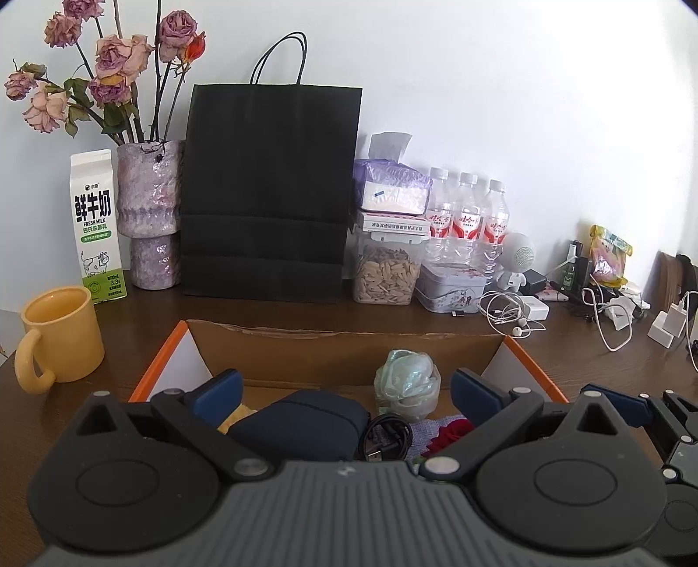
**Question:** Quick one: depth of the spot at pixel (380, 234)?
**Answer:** 46.6 centimeters

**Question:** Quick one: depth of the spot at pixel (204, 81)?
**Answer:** 45.4 centimeters

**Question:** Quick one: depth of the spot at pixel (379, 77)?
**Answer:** 49.4 centimeters

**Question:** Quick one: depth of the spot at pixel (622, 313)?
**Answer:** 54.0 centimeters

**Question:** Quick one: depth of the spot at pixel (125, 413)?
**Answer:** 7.0 centimeters

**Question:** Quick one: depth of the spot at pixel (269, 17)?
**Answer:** 42.4 centimeters

